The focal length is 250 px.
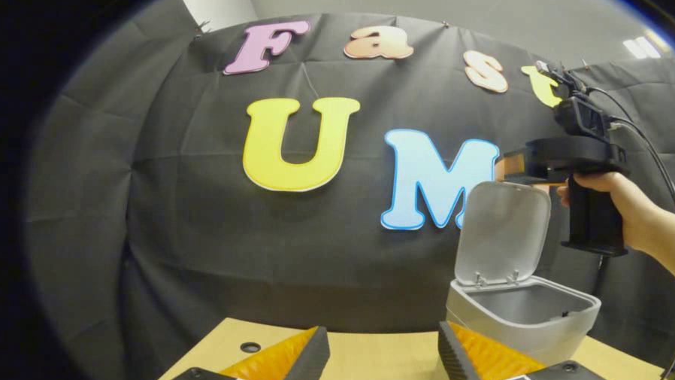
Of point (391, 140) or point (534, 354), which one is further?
point (391, 140)

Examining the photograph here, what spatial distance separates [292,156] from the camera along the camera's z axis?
70.1cm

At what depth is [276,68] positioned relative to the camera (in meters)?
0.74

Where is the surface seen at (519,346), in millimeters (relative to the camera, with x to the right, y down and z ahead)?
(194, 192, 152)

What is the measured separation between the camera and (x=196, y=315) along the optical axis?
25.03 inches

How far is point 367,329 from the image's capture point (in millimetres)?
632

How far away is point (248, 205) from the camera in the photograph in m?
0.68

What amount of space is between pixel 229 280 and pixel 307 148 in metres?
0.51

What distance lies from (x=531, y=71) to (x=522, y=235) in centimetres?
100.8

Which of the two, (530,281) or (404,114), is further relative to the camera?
(404,114)

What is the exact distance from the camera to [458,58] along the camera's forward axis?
72.7 centimetres

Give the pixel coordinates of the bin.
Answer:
[520,314]

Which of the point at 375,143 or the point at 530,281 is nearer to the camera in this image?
the point at 530,281

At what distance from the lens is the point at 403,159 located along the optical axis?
0.68m

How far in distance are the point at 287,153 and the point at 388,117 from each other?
0.33 meters

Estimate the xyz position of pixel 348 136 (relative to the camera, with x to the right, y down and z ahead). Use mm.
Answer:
(28, -182, 704)

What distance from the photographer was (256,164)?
0.69m

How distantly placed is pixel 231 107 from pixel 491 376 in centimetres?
88.4
